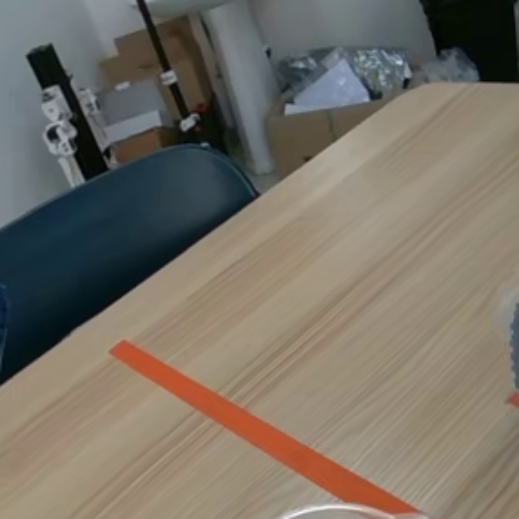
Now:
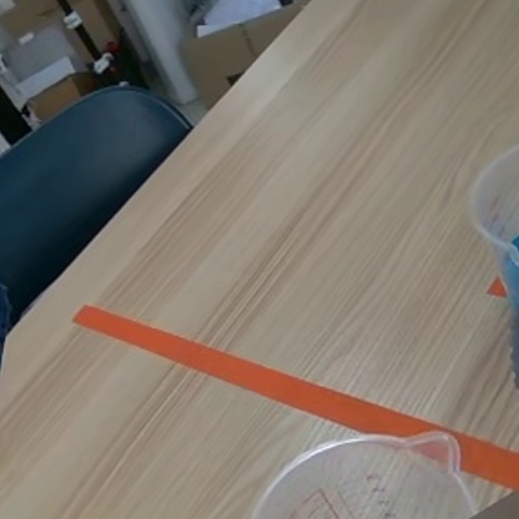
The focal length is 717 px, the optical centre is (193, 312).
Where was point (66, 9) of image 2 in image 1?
[165, 67]
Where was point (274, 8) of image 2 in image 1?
[363, 100]
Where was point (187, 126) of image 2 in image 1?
[254, 193]
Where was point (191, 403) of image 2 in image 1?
[202, 451]
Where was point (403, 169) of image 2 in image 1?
[448, 271]
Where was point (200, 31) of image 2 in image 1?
[288, 109]
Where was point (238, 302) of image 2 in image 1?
[267, 365]
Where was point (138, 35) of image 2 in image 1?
[228, 102]
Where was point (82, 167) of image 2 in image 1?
[148, 213]
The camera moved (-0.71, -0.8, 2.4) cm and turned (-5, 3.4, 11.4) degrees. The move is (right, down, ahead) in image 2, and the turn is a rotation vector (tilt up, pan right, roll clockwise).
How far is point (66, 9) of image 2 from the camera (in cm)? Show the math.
Match in image 1: (165, 67)
Lens distortion: small
Corrected for the turn = (165, 67) rotated by (5, -3.4, -11.4) degrees = (64, 9)
Disparity in x = 64 - 66 = -2 px, too small to triangulate
Depth by eye ≈ 186.7 cm
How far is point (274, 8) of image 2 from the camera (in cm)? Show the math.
Match in image 1: (363, 100)
Lens distortion: small
Corrected for the turn = (363, 100) rotated by (5, -3.4, -11.4) degrees = (271, 7)
Disparity in x = 271 - 274 = -3 px, too small to triangulate
Depth by eye ≈ 215.5 cm
